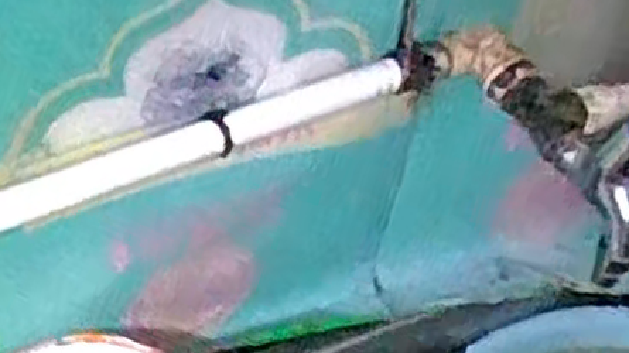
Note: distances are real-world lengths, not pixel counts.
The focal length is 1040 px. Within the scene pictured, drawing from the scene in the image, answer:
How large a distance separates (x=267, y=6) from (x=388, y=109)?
4.56 inches

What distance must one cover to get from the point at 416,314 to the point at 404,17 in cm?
24.3

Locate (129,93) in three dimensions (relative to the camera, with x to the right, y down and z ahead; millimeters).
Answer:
(-97, -43, 541)

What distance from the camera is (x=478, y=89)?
0.652m

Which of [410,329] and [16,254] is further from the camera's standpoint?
[410,329]

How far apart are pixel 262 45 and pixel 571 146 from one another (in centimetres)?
18.2

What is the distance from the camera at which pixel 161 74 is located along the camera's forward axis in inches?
21.44

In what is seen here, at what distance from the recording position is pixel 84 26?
50.2 cm

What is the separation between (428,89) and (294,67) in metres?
0.095

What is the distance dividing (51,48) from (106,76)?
0.036m

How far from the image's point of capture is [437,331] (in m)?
0.774

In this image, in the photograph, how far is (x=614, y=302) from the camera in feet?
2.717

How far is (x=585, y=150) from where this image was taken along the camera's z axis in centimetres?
58.4

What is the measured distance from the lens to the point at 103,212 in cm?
57.0

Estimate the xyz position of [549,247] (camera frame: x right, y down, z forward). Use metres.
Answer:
(0.173, 0.054, 0.801)

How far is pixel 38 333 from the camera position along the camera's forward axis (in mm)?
608

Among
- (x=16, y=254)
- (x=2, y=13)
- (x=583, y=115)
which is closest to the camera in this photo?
(x=2, y=13)

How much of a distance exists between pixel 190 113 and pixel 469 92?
0.186 metres

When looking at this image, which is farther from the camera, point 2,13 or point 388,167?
point 388,167

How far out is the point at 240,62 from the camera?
569 mm

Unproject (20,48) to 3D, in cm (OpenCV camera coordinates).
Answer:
(-14.1, -6.2, 48.9)

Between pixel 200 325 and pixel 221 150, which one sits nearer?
pixel 221 150

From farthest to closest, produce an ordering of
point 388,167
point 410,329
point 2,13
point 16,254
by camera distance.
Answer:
point 410,329 → point 388,167 → point 16,254 → point 2,13
